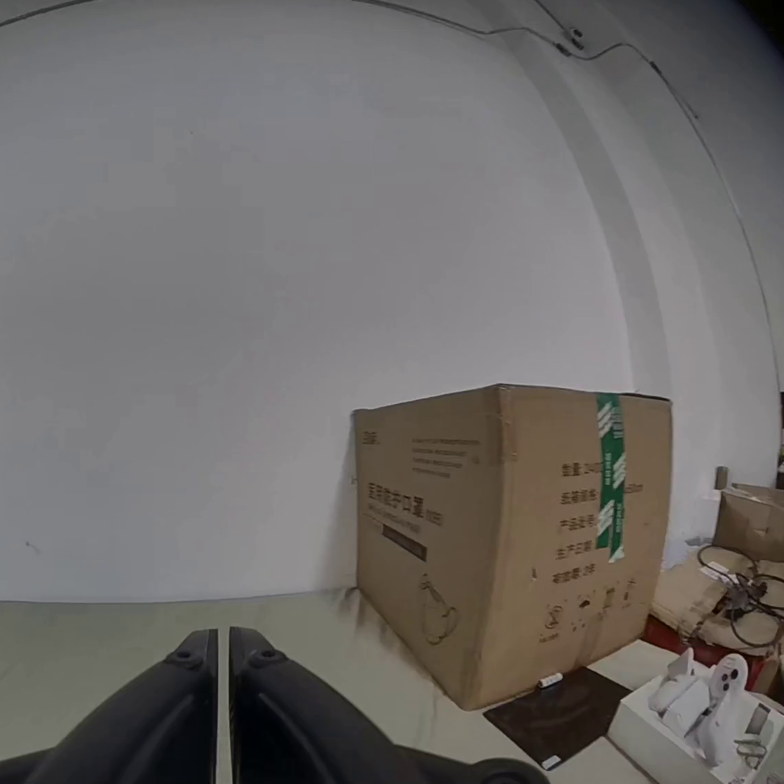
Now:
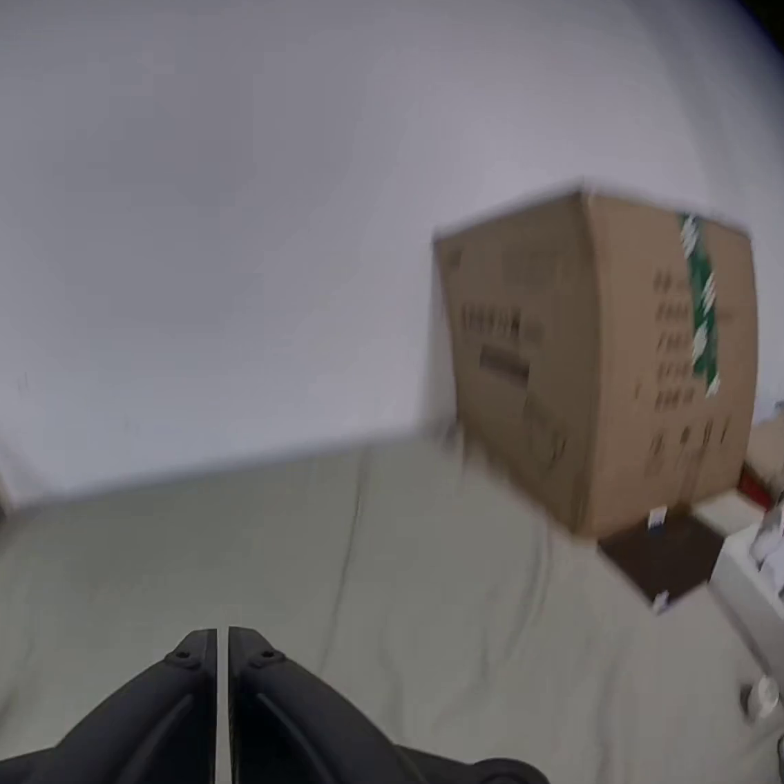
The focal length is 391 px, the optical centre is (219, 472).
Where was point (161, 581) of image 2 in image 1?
[33, 716]
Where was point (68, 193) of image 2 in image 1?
[26, 299]
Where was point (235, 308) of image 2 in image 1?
[153, 453]
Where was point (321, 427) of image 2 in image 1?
[219, 582]
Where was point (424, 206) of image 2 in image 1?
[352, 379]
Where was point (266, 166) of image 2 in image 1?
[213, 320]
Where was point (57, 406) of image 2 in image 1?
out of view
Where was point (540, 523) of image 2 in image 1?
[427, 696]
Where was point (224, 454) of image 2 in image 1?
[119, 594]
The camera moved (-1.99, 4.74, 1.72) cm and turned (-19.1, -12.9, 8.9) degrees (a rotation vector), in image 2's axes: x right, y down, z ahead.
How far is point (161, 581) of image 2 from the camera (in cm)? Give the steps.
In image 1: (33, 716)
Lens distortion: too large to triangulate
Estimated depth ≈ 68.4 cm
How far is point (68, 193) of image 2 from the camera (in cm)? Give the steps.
In image 1: (26, 299)
Lens distortion: too large to triangulate
Estimated depth ≈ 86.9 cm
